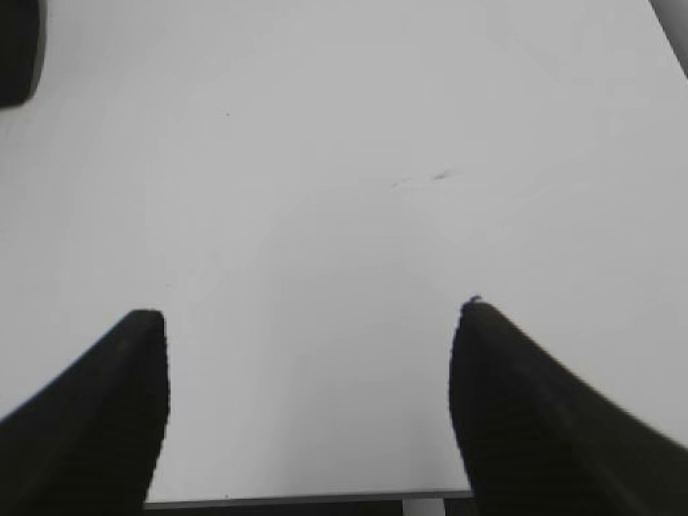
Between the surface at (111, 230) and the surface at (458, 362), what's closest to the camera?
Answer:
the surface at (458, 362)
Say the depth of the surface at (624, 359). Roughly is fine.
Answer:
~348 millimetres
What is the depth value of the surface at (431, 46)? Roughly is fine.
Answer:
~456 millimetres
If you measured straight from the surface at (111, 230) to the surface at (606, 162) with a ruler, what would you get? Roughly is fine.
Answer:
~302 millimetres
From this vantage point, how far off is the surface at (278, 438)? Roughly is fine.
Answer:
~325 millimetres
